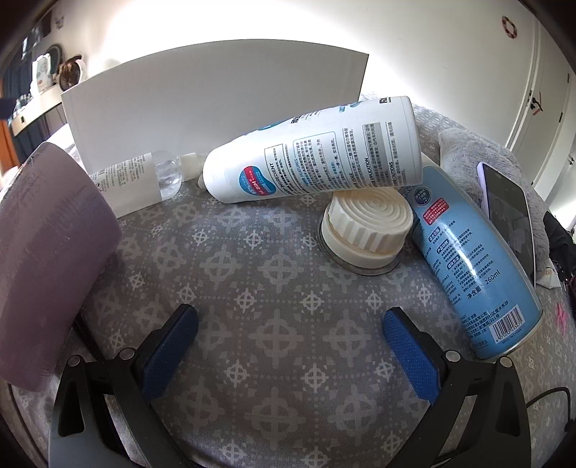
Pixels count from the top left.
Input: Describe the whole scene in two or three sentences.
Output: Two dark gripper fingers with blue pads reach in from the bottom over a grey patterned cloth. Beyond them lie a white can, a blue can, a cream ribbed lid, a clear bottle with a white label and a phone, with a mauve cylindrical object at the left. A large pale box stands behind them, in front of a light-coloured wall.
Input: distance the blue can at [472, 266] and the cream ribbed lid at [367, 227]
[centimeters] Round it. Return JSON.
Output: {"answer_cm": 7}
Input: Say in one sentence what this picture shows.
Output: An open gripper is held over a grey patterned cloth scattered with cans, a clear bottle, a cream ribbed lid and a phone.
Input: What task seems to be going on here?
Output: Picking up household items
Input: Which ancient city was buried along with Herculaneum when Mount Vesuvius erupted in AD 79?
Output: Pompeii
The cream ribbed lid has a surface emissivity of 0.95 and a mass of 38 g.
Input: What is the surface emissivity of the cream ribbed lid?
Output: 0.95
